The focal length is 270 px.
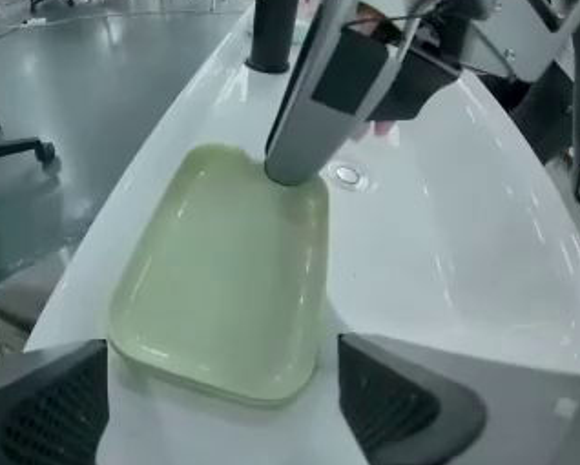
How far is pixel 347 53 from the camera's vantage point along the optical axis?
0.088 m

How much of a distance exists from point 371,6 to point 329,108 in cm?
4.1

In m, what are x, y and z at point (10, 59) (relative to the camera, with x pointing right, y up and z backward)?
(-1.587, 1.009, -0.878)

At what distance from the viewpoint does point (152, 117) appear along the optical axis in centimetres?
84.8

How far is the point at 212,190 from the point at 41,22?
8.658 feet

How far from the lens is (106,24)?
49.63 inches

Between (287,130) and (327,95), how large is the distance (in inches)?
0.90

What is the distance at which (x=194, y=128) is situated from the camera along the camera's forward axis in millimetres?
175

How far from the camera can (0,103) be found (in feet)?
2.277

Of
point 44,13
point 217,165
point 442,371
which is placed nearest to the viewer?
point 442,371

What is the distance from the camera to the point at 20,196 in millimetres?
533

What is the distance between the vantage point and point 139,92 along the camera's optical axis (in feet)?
3.005

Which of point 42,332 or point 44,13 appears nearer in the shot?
point 42,332

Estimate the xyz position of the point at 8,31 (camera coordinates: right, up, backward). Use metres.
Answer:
(-2.085, 1.545, -1.059)

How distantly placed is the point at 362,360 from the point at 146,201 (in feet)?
0.412

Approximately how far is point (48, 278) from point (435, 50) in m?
0.823

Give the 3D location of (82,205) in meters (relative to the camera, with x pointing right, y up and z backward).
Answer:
(-0.540, 0.062, -0.590)

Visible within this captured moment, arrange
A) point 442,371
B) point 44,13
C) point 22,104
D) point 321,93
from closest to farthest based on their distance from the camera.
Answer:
1. point 442,371
2. point 321,93
3. point 22,104
4. point 44,13

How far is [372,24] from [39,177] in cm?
91.0

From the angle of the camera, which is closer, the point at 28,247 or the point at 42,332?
the point at 42,332

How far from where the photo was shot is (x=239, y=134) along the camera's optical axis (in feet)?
0.613

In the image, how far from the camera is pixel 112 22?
1.282 meters

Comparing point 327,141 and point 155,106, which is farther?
point 155,106
